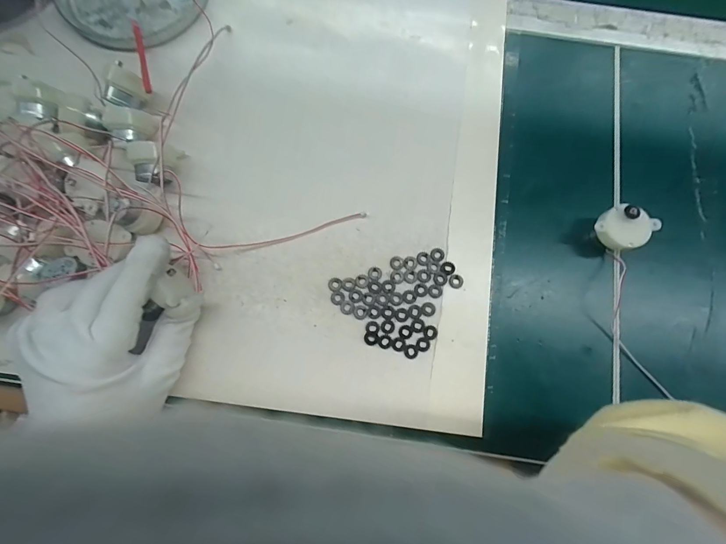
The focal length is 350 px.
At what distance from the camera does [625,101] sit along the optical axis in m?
0.294

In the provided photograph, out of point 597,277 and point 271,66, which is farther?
point 271,66

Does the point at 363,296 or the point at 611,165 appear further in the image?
the point at 611,165

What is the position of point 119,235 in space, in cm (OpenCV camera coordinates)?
(-16.5, -2.5, 23.5)

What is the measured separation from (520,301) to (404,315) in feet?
0.294

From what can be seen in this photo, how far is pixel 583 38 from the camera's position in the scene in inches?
12.00

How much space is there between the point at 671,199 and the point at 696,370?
0.434ft

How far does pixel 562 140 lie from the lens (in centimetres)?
28.9

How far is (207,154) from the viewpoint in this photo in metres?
0.286

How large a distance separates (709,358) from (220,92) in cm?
42.5

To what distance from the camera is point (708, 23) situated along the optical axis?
30.9cm

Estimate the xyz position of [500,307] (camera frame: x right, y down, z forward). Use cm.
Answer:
(10.4, 2.7, 26.0)

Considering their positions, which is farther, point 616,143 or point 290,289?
point 616,143

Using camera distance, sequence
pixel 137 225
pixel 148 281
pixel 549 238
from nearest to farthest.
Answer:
pixel 148 281
pixel 137 225
pixel 549 238

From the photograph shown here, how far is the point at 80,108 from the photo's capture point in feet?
0.830

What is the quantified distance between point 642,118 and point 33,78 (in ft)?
1.610

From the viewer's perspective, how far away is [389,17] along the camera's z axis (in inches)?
12.05

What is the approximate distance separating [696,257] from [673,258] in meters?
0.017

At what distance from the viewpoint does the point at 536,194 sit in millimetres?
279

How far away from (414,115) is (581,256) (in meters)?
0.177

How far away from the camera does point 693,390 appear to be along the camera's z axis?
24.8 centimetres

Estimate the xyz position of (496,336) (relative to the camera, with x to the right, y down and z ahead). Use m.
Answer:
(0.099, 0.048, 0.256)

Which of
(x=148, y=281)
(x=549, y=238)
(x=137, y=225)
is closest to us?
(x=148, y=281)
